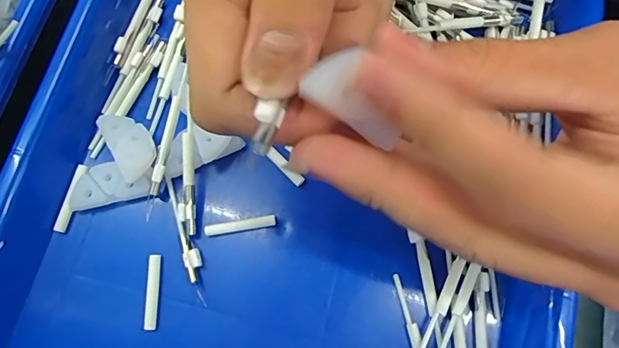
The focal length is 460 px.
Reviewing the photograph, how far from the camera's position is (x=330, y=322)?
0.208 metres

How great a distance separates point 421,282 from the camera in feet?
0.679

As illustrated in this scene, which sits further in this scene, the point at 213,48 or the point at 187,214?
the point at 187,214

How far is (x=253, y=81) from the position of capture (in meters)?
0.116

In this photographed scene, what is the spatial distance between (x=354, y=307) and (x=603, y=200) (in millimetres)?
129

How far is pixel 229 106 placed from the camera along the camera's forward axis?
0.122 meters

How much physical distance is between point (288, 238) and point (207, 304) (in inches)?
1.89

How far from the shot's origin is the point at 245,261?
0.217m

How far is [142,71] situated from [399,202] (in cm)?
17.4

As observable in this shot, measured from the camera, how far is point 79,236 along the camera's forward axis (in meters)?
0.221

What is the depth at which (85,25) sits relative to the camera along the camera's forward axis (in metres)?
0.226

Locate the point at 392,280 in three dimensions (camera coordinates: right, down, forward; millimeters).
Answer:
(38, 49, 210)

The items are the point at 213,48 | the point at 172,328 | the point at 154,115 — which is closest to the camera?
the point at 213,48

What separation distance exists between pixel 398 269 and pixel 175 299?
104 mm

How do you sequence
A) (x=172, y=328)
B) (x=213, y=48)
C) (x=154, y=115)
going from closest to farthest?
(x=213, y=48)
(x=172, y=328)
(x=154, y=115)

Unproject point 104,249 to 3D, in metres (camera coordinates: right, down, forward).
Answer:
(-0.098, 0.036, 0.218)

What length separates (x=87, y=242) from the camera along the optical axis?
0.220 m

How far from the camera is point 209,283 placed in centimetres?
21.4

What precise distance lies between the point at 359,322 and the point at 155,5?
7.72 inches

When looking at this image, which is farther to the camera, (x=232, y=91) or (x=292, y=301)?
(x=292, y=301)

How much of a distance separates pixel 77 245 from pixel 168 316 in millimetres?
57

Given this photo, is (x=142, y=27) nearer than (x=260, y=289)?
No

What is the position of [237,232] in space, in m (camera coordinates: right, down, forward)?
(-0.034, 0.028, 0.217)
